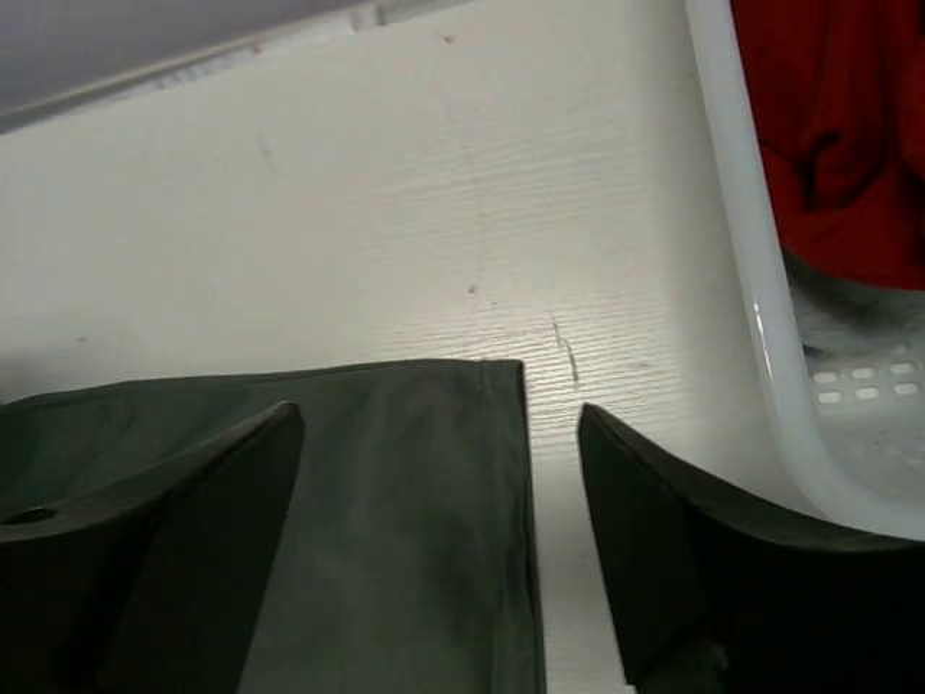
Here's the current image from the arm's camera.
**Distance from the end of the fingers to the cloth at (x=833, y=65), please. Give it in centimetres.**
I estimate 17.7 centimeters.

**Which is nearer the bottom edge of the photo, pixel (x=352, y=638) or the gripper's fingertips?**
Pixel (x=352, y=638) is closer to the bottom edge than the gripper's fingertips.

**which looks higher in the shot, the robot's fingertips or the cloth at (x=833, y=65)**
In the shot, the cloth at (x=833, y=65) appears higher than the robot's fingertips.

